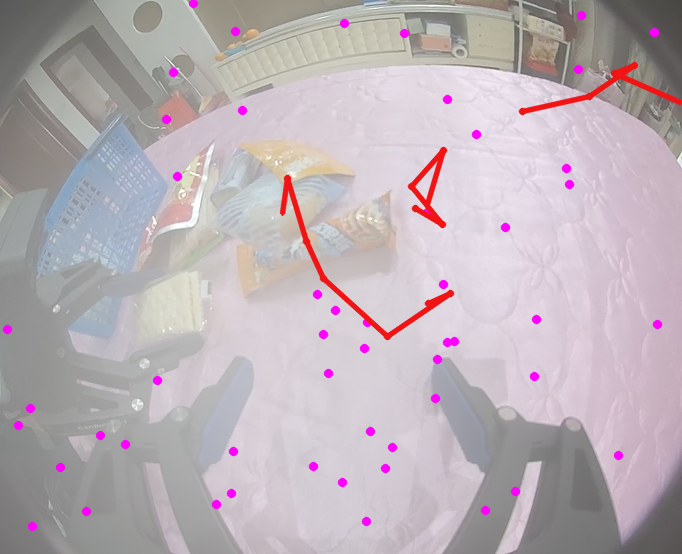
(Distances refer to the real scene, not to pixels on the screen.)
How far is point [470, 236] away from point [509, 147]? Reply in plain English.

About 10.4 centimetres.

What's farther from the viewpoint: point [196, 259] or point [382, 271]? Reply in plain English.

Point [196, 259], by depth.

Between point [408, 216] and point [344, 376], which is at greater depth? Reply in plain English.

I'd go with point [408, 216].

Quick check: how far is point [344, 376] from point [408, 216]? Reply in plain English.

Roughly 10.2 centimetres in a straight line.

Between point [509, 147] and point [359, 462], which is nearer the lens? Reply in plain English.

Point [359, 462] is nearer the lens.

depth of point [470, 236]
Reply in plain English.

The depth is 13.9 centimetres.

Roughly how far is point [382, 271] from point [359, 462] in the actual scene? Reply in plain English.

About 10.4 centimetres.

